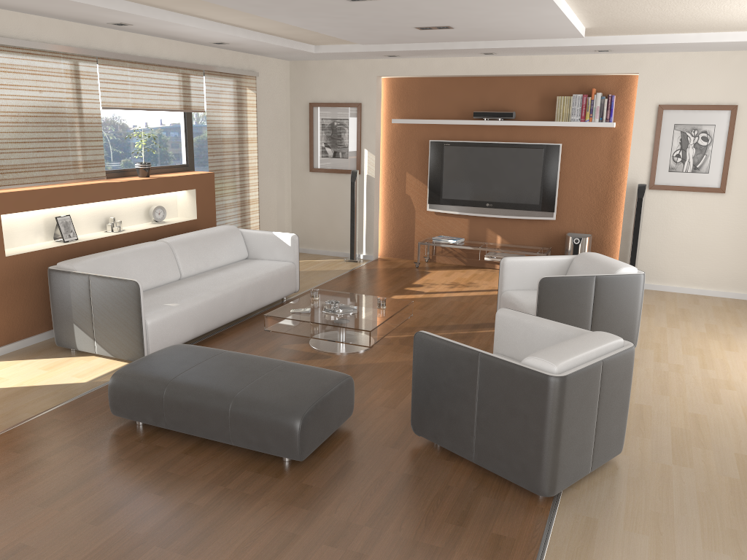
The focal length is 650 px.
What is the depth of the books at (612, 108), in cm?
712.7
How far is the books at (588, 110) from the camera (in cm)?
721.5
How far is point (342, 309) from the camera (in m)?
5.136
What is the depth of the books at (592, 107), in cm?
719.9
